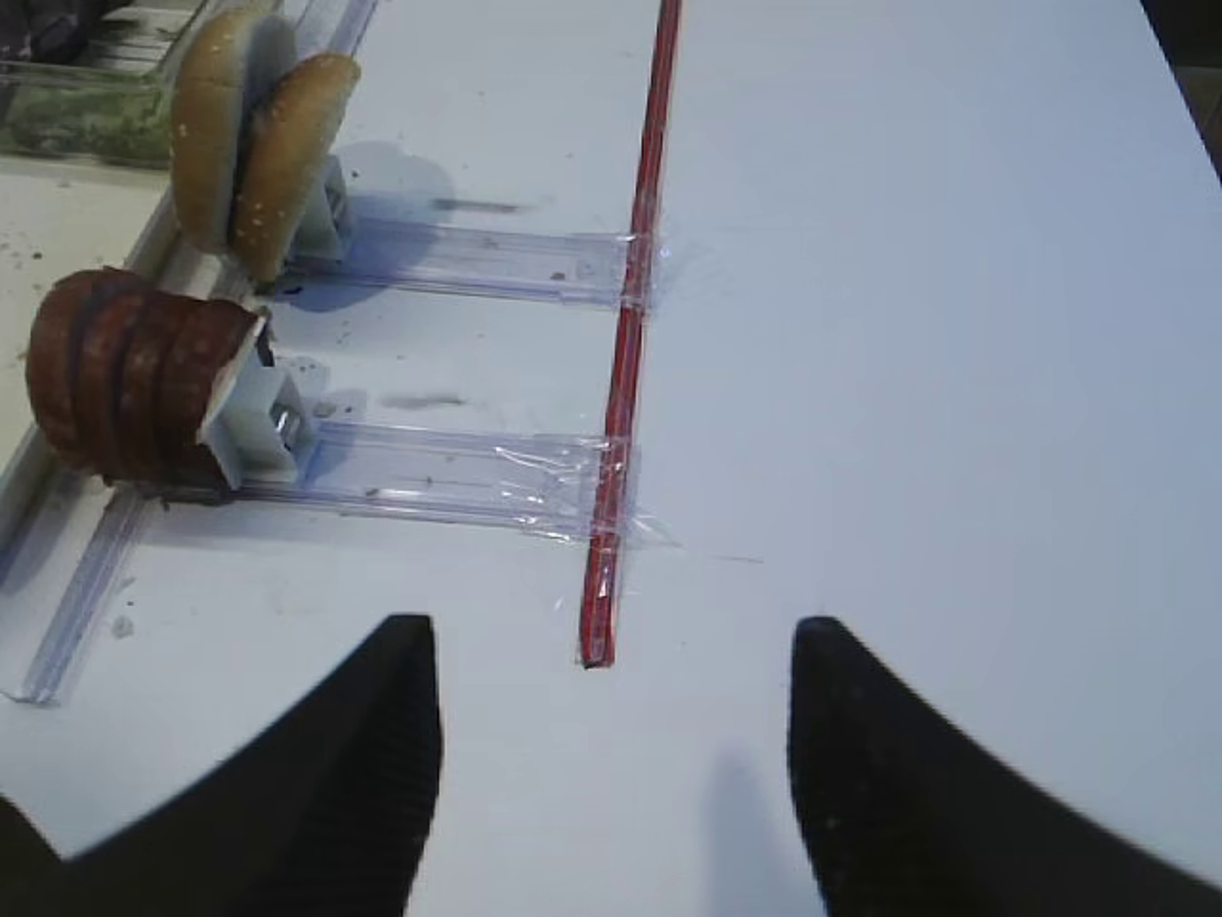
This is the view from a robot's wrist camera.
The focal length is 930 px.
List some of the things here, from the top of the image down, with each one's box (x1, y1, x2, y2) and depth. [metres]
red plastic strip: [579, 0, 682, 669], 0.301 m
green pickle: [0, 82, 170, 166], 0.415 m
white plastic block: [290, 155, 353, 262], 0.377 m
clear plastic rail: [284, 199, 628, 308], 0.397 m
brown burger patty: [25, 269, 111, 468], 0.284 m
brown burger patty: [74, 290, 155, 480], 0.285 m
brown burger patty: [116, 294, 202, 483], 0.293 m
brown burger patty: [155, 300, 256, 483], 0.297 m
white plastic block: [199, 317, 317, 491], 0.299 m

